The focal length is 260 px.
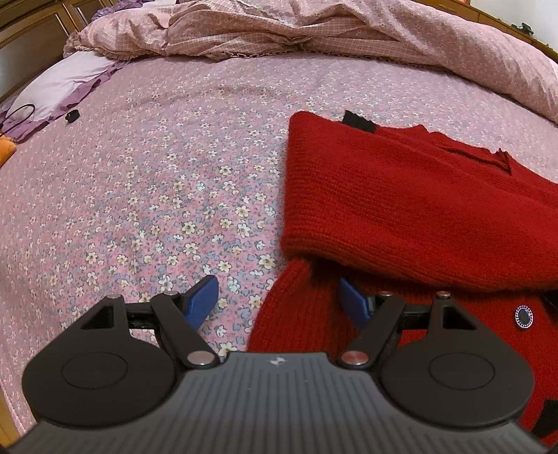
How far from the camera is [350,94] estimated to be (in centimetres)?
35.7

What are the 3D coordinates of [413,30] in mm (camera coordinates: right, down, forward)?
(297, -416, 404)

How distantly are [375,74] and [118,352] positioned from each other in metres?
0.524

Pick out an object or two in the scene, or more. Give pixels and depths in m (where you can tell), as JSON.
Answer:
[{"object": "flowered sheet", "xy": [157, 175], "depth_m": 0.241}, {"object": "lilac pillow", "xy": [59, 84]}, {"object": "red knit sweater", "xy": [401, 196], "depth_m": 0.162}, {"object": "round button", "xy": [524, 317]}]

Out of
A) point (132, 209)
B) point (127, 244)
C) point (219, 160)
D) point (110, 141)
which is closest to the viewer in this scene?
point (127, 244)

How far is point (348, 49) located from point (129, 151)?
0.475 meters

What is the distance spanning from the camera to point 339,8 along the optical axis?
38.6 centimetres

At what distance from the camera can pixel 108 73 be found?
0.506 meters

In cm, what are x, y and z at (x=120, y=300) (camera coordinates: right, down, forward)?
(-6.2, 3.1, 8.4)

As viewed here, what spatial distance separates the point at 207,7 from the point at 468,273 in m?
0.644

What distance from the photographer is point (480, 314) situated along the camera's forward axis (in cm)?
12.6

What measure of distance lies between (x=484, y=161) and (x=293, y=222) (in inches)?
10.89

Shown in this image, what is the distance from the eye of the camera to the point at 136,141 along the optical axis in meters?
0.286

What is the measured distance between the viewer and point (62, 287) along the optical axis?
6.32 inches

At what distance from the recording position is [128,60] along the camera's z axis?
1.846 feet

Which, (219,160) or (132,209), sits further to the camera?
(219,160)

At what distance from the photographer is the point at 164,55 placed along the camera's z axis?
54.0cm

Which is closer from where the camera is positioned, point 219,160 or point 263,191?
point 263,191
